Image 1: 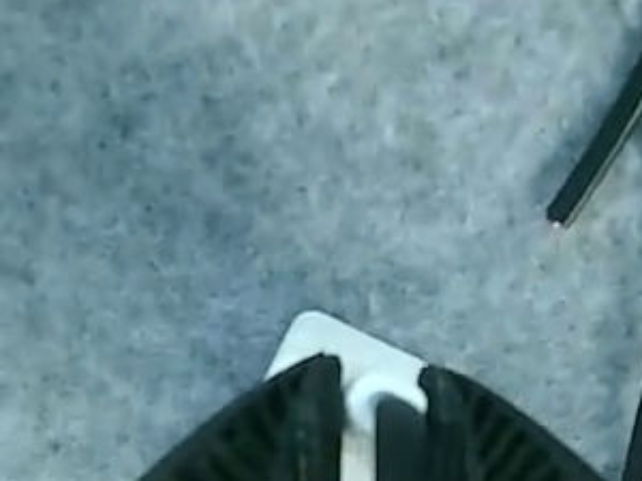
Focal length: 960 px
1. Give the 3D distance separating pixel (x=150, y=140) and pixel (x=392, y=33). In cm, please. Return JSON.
{"value_cm": 4.4}
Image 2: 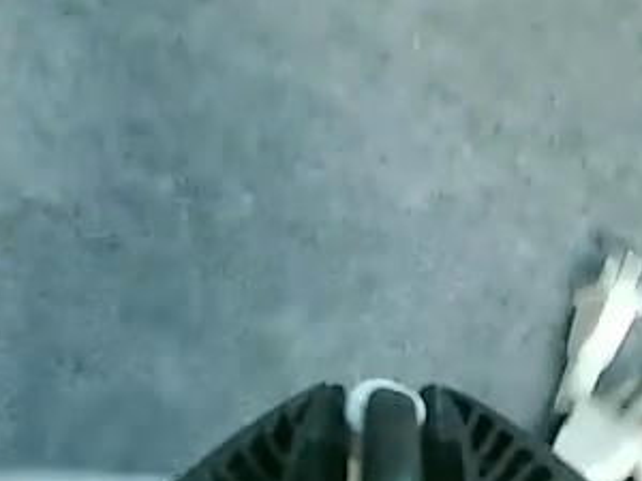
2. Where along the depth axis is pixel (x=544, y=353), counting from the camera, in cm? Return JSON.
{"value_cm": 28.0}
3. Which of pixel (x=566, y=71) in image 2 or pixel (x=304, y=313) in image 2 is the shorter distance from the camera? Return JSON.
{"value": "pixel (x=304, y=313) in image 2"}
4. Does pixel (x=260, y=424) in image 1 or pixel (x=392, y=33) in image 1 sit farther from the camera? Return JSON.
{"value": "pixel (x=392, y=33) in image 1"}
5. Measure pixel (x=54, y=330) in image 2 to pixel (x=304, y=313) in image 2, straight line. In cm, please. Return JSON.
{"value_cm": 6.7}
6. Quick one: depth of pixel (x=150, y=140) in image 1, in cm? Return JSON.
{"value_cm": 16.3}
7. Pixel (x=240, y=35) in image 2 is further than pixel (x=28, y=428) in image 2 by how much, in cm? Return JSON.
{"value_cm": 6.0}
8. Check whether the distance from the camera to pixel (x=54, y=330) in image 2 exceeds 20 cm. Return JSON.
{"value": true}
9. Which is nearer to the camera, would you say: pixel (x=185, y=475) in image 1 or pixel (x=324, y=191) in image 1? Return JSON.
{"value": "pixel (x=185, y=475) in image 1"}
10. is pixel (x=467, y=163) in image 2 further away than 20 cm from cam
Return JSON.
{"value": true}
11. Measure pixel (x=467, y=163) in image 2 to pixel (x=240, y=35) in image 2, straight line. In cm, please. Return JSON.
{"value_cm": 8.6}
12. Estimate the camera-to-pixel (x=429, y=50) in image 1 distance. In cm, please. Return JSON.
{"value_cm": 14.8}
